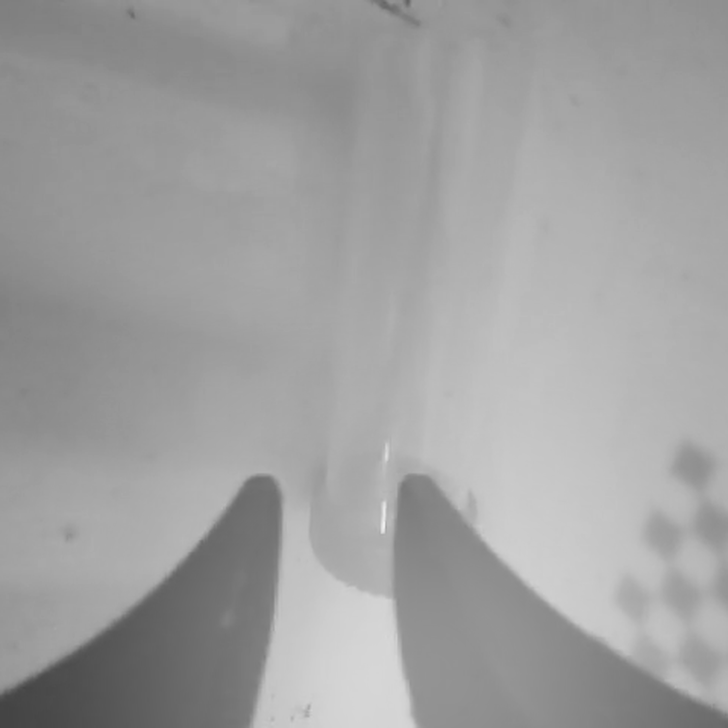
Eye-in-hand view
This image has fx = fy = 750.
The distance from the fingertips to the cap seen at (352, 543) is 3.0 cm.
